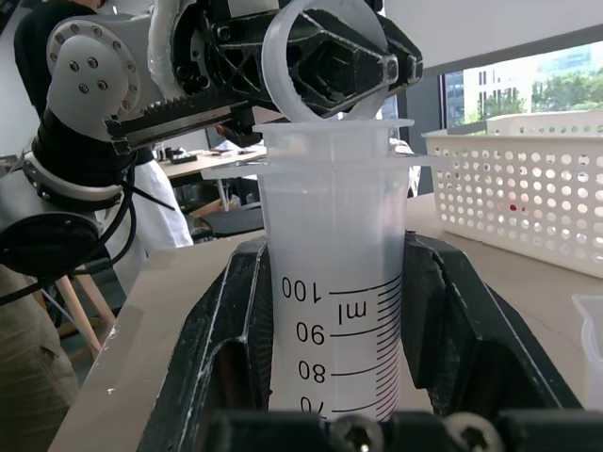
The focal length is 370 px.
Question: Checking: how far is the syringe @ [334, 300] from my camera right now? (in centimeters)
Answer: ~8.2 centimeters

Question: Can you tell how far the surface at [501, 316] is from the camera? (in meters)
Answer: ~0.062 meters

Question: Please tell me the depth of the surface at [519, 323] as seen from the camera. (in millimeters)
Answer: ~62 millimeters

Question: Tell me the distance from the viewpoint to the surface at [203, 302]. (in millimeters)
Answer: ~70 millimeters

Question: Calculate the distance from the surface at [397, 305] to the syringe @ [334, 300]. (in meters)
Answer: ~0.017 meters

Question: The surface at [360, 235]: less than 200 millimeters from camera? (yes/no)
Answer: yes

